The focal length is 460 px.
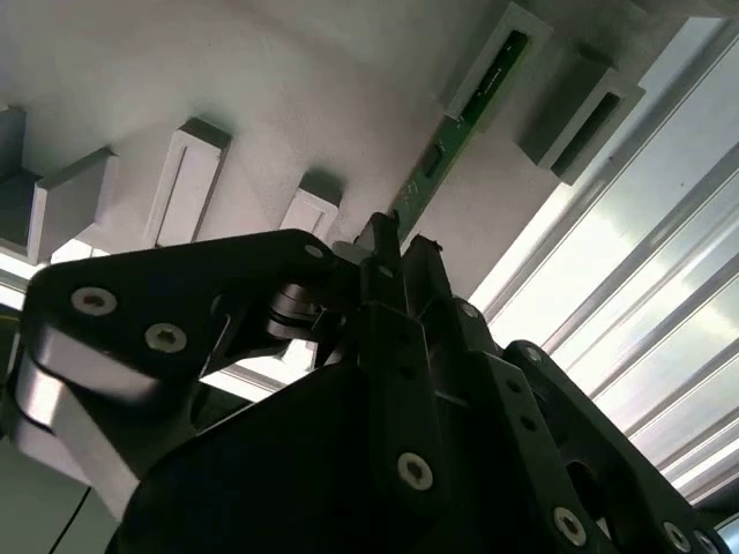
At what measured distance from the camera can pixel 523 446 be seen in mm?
77

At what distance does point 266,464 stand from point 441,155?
123mm

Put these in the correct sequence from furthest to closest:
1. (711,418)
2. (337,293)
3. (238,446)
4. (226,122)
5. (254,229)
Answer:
(711,418)
(254,229)
(226,122)
(337,293)
(238,446)

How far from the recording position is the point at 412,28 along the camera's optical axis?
0.152 metres

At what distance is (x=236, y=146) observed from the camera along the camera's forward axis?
6.85 inches

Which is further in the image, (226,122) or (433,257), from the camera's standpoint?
(226,122)

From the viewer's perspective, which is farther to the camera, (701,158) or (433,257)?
(701,158)

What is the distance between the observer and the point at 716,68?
162mm

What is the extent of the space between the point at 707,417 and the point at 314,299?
0.261 meters

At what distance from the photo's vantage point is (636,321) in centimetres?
22.2

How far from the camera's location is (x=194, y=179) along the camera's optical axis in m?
0.172

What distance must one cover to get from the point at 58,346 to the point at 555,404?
102 millimetres

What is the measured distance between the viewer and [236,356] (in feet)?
0.335

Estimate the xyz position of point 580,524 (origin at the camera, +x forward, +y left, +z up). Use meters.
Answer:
(0.067, -0.031, -0.037)

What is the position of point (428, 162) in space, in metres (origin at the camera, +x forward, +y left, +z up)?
(0.166, -0.022, 0.040)

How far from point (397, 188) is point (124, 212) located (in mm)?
115

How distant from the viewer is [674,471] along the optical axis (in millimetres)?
280

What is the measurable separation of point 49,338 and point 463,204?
0.492ft

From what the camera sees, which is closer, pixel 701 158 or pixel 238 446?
pixel 238 446

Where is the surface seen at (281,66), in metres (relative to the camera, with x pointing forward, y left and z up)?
(0.159, 0.030, 0.072)

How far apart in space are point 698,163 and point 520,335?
105 millimetres

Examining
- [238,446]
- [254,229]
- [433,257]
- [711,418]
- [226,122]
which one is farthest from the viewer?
[711,418]

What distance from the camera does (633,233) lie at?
0.648 feet
